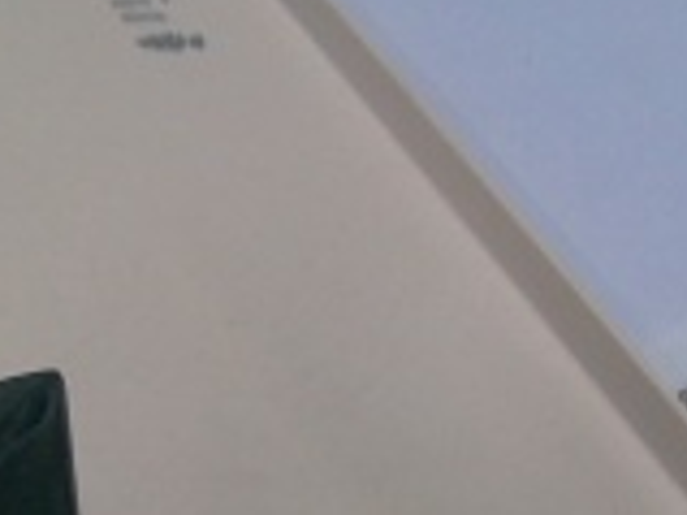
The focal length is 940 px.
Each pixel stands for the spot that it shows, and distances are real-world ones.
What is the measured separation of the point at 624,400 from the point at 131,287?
0.126m

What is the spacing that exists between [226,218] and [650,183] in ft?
0.421

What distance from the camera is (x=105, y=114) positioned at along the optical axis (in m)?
0.276

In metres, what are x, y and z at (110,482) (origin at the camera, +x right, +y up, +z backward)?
(-0.051, -0.050, -0.205)

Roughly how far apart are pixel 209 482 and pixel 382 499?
3.9cm

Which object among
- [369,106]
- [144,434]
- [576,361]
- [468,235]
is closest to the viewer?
[144,434]

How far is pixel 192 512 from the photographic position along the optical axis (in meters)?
0.202

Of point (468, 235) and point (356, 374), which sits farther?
point (468, 235)

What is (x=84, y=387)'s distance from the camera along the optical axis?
0.219m

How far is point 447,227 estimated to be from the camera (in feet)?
0.856

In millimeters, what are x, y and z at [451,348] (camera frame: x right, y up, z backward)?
(27, -23, -236)

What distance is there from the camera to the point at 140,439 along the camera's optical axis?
21.3 cm

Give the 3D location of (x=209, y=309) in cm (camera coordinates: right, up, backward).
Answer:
(-3.3, -1.3, -23.7)

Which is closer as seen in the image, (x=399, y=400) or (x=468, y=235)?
(x=399, y=400)

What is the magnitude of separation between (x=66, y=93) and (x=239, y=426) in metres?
0.120

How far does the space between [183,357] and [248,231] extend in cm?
4.3

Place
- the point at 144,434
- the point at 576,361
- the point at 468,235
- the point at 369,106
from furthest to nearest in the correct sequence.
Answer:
the point at 369,106 → the point at 468,235 → the point at 576,361 → the point at 144,434

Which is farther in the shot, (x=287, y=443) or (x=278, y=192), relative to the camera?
(x=278, y=192)

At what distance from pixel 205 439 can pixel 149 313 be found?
38 millimetres

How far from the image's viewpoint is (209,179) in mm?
264

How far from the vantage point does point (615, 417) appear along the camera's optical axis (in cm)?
22.7

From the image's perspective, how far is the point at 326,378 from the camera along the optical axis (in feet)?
0.746

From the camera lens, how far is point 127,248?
0.808 feet
